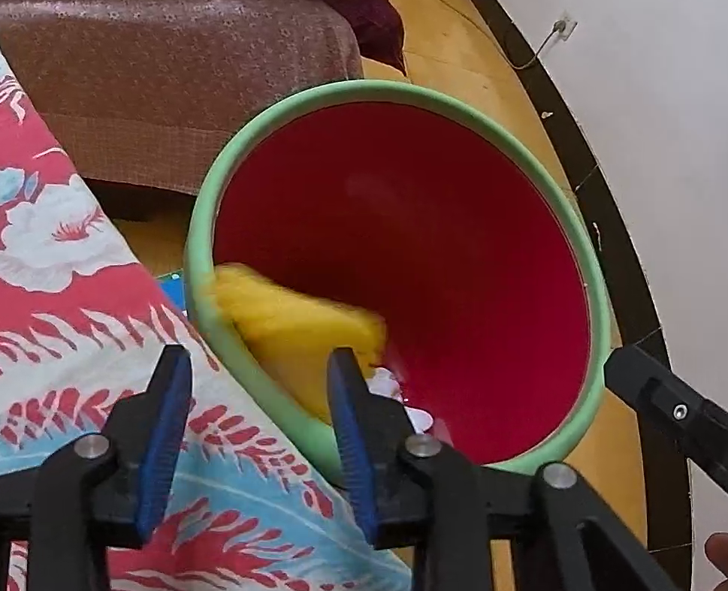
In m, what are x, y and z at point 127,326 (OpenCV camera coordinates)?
(-0.078, 0.012, 0.141)

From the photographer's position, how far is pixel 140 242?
2.298 ft

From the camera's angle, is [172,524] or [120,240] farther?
[120,240]

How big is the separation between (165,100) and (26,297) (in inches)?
18.43

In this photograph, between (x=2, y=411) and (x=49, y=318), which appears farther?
(x=49, y=318)

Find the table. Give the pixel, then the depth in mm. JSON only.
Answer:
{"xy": [46, 383], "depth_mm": 122}

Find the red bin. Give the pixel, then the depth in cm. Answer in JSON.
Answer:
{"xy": [421, 225], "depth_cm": 35.8}

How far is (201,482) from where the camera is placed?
127 mm

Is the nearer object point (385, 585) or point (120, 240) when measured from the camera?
point (385, 585)

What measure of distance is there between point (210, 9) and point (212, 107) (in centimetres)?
13.0

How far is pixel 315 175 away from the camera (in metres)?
0.300

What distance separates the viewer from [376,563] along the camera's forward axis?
0.131 metres

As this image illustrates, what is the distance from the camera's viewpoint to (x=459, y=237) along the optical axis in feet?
1.156

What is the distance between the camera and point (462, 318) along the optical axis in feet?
1.260

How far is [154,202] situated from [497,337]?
0.612 metres

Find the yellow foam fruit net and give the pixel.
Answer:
(297, 327)

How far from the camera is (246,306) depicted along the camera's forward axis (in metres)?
0.168

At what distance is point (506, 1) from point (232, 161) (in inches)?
74.87

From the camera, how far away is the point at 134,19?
1.361 ft

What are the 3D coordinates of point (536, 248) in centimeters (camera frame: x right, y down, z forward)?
(12.2, -2.9, 30.8)
